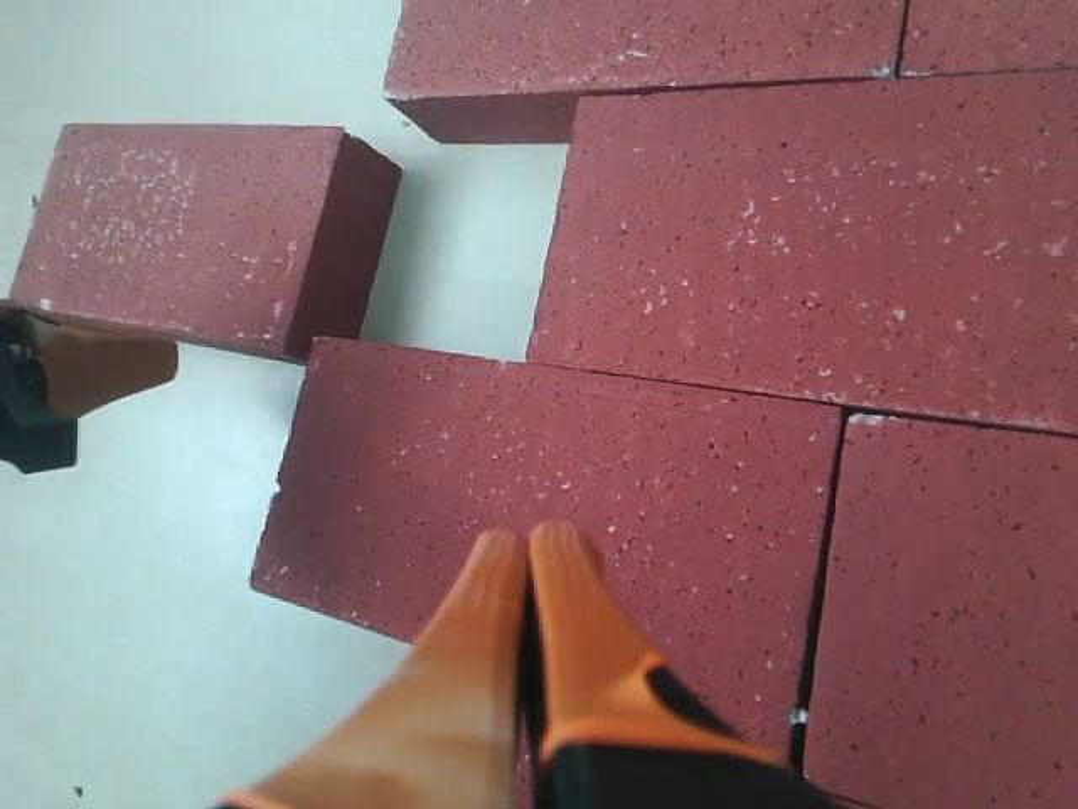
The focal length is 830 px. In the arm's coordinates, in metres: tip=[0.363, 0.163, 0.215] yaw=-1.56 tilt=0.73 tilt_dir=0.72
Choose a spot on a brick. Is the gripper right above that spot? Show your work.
Brick: at (229, 236)
Going straight down, the gripper lands at: (802, 555)
Offset right in the image ~ -0.290 m
Offset up in the image ~ 0.155 m
Image right, in the arm's axes = (cos(yaw), sin(yaw)) = (cos(-1.56), sin(-1.56)) = (0.011, -1.000)
Image up, in the arm's axes = (-sin(yaw), cos(yaw)) = (1.000, 0.011)
Move = offset right * image right + offset up * image up = -0.290 * (0.011, -1.000) + 0.155 * (1.000, 0.011) = (0.152, 0.292) m
Target = tip + move = (0.363, 0.163) + (0.152, 0.292) = (0.515, 0.455) m
Distance to move = sqrt(0.152**2 + 0.292**2) = 0.329 m
Lined up (within 0.02 m)? 0.329 >= 0.02, so no
